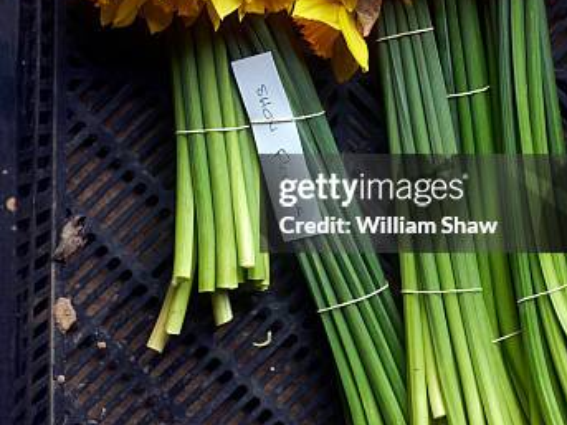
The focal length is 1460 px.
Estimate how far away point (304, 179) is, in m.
0.759
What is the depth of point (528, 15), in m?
0.761
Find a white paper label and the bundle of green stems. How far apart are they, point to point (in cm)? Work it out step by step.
White paper label: at (275, 138), depth ≈ 75.7 cm
Bundle of green stems: at (356, 315), depth ≈ 75.3 cm
Gap in the image plane ≈ 10.0 cm
Depth gap = 75.7 - 75.3 = 0.4 cm
Distance = √(gap in the image plane² + depth gap²) = √(10.0² + 0.4²) = 10.0 cm
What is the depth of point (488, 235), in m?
0.762
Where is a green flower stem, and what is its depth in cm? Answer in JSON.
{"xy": [199, 161], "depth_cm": 75.0}
